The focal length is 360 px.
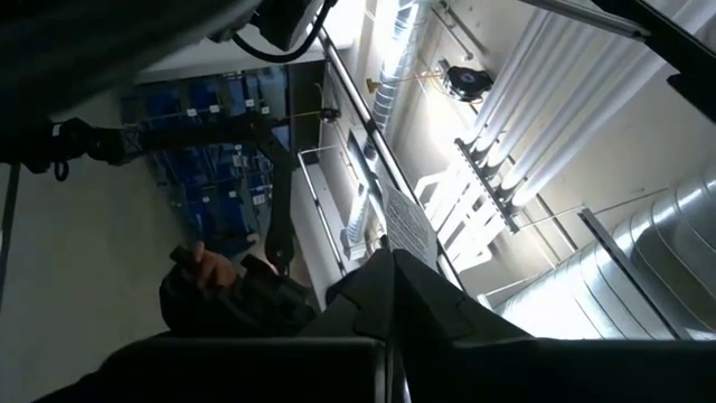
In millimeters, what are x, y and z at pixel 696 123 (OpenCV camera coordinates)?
(1459, -353, 1557)

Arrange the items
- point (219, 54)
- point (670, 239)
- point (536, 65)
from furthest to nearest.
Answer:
point (219, 54) > point (536, 65) > point (670, 239)

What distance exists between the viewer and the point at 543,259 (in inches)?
105.66

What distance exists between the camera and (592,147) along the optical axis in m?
2.056

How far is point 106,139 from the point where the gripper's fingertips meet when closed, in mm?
701

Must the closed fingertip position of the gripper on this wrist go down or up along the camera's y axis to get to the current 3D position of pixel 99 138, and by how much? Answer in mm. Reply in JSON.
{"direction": "up", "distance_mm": 135}

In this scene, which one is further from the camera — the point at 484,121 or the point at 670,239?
the point at 484,121

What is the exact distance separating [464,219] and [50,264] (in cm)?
288.1

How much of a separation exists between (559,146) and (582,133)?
0.490 feet

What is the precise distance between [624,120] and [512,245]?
137.8 centimetres

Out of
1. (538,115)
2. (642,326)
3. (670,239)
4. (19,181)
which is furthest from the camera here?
(19,181)

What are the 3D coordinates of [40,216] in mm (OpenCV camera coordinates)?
(-2108, 77, 2365)

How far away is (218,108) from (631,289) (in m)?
4.707

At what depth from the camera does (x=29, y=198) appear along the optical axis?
2.307 meters

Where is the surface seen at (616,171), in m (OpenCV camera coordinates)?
(1.396, -0.180, 1.951)

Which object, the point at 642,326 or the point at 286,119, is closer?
the point at 642,326

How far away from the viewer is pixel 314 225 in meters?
5.533

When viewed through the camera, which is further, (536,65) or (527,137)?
(527,137)

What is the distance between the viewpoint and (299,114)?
5369 millimetres

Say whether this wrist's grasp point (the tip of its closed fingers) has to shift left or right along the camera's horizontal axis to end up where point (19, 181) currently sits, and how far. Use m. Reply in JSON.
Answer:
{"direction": "left", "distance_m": 2.176}

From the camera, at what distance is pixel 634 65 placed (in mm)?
1358

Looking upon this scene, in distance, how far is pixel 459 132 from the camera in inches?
119.78

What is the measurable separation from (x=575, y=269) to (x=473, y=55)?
181.3 cm

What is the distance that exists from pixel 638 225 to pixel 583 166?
2.243 feet

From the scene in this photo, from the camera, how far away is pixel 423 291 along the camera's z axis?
7.6cm

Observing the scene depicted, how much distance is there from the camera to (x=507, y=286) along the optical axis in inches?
109.78

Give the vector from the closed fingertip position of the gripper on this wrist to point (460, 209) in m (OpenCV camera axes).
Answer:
(0.757, 0.019, 2.672)
